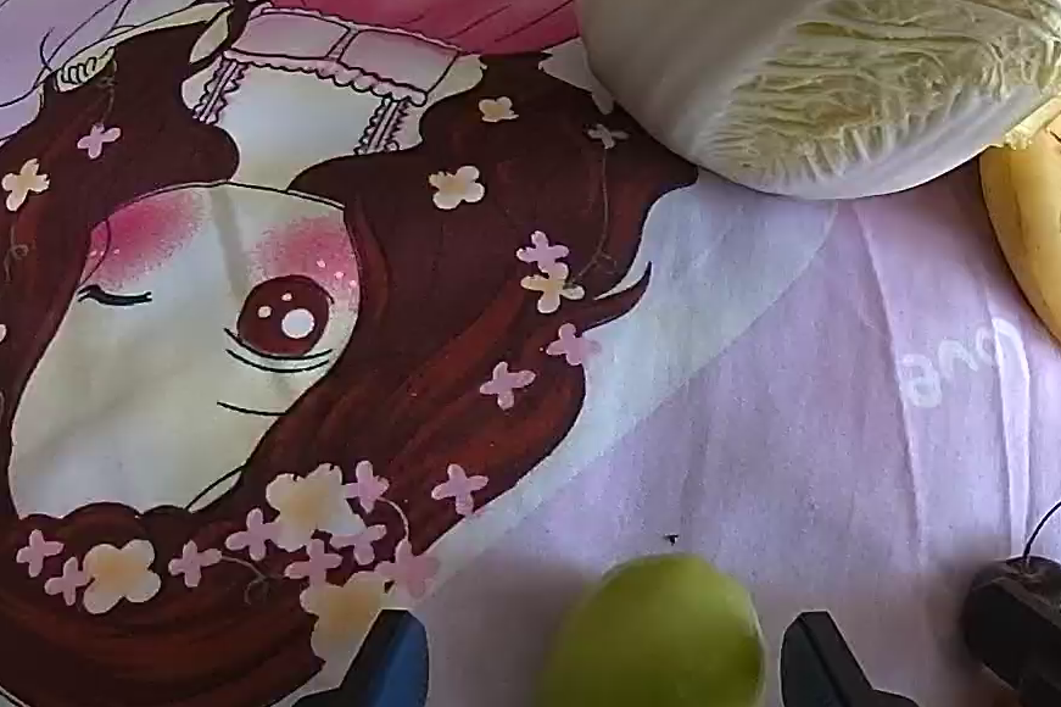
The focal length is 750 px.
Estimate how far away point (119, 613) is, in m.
0.119
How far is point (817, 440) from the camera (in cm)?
16.3
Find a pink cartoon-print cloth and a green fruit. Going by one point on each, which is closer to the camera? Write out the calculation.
Pink cartoon-print cloth: pixel (165, 255), depth ≈ 14.2 cm
Green fruit: pixel (652, 684), depth ≈ 11.1 cm
Compare the depths: 11.1 < 14.2
Closer to the camera: green fruit
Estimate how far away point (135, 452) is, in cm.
13.0
